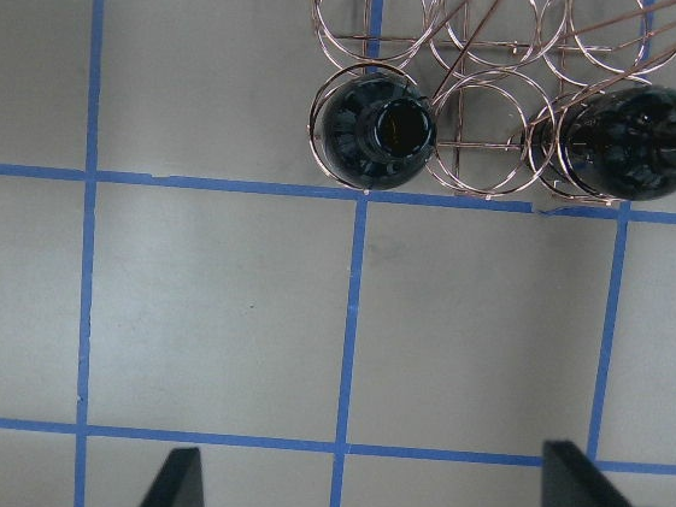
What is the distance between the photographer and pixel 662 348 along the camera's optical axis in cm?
52.1

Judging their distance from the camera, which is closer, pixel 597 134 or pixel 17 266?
pixel 597 134

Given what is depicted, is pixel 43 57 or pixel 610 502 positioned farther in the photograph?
pixel 43 57

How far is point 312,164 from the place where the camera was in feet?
1.627

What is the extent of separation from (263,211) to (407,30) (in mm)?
203

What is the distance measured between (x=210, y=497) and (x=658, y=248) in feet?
1.570

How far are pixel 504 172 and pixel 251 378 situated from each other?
0.978 ft

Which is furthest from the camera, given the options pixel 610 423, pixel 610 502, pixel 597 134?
pixel 610 423

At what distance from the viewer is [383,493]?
0.535m

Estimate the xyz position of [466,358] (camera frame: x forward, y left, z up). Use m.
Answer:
(0.520, -0.120, -0.097)

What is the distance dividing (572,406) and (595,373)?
3.7cm

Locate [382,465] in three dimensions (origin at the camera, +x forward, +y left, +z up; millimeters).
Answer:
(531, -42, -201)

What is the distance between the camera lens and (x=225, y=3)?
478mm

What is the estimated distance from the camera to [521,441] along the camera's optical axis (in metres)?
0.530

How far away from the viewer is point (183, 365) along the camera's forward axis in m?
0.518

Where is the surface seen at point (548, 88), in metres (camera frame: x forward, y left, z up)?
(0.490, -0.186, 0.145)

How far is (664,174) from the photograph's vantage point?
32.3 cm

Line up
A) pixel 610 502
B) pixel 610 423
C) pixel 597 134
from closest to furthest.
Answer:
pixel 610 502
pixel 597 134
pixel 610 423

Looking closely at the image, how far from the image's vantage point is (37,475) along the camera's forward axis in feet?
1.735

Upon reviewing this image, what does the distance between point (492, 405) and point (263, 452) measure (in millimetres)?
220

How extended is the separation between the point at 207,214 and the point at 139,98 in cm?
11.8

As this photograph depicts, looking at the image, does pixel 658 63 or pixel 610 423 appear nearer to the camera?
pixel 658 63

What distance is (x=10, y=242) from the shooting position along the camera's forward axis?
50.2cm
